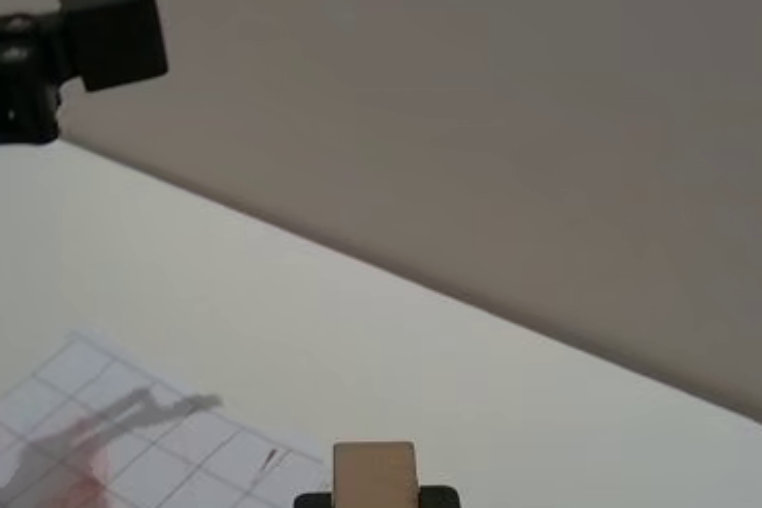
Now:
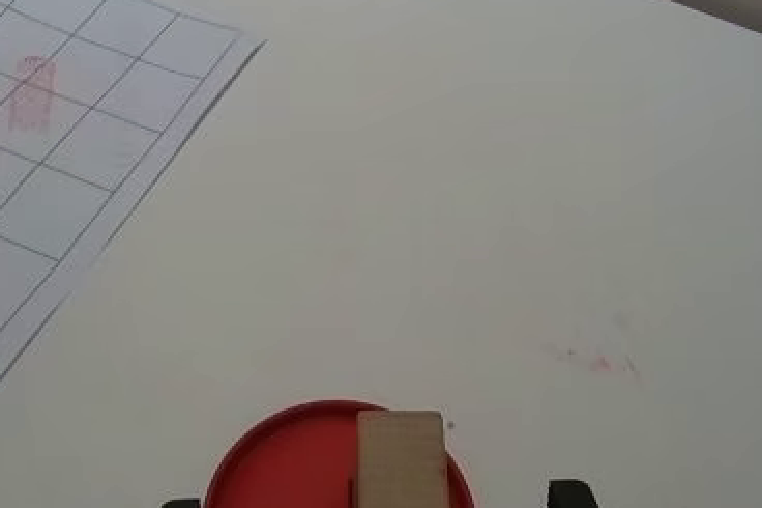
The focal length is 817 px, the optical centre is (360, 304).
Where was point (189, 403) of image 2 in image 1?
out of view
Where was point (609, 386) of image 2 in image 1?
out of view
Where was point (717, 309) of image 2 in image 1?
out of view
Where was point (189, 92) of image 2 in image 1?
out of view
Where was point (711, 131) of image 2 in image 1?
out of view
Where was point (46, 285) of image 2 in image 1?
out of view
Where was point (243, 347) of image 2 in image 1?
out of view
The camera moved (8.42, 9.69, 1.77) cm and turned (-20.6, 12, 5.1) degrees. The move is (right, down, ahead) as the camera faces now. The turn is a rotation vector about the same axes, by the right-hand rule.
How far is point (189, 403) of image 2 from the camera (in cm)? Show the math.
Same point in image 1: out of view, so can't triangulate
Estimated depth ≈ 21.4 cm
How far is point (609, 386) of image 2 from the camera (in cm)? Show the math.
Same point in image 1: out of view, so can't triangulate
Estimated depth ≈ 23.2 cm
